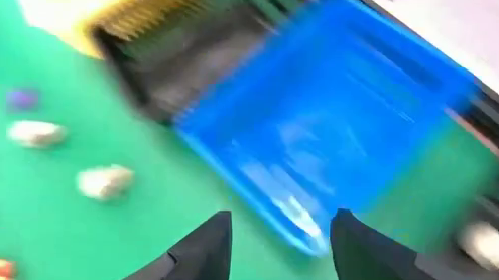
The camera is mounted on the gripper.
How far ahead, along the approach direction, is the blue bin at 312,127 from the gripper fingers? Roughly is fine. 16 centimeters or so.
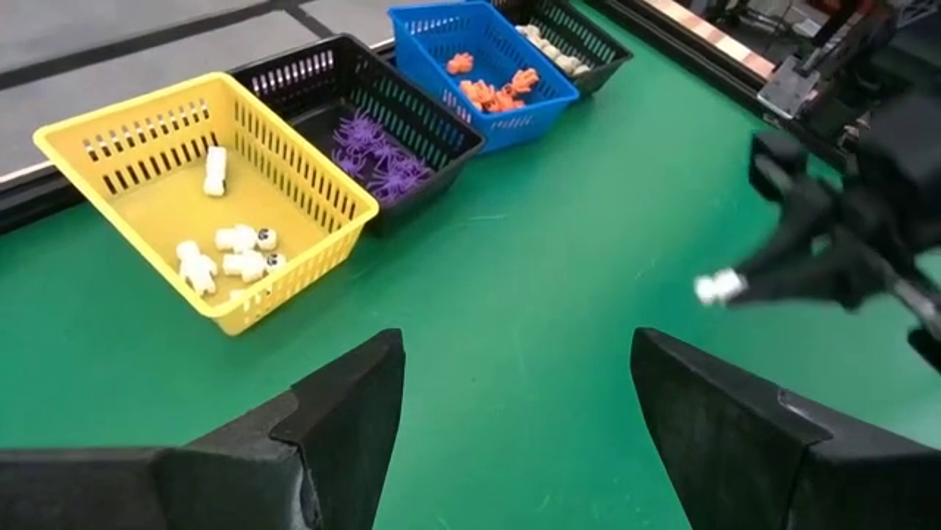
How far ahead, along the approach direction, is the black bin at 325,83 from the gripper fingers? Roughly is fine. 31 centimeters or so.
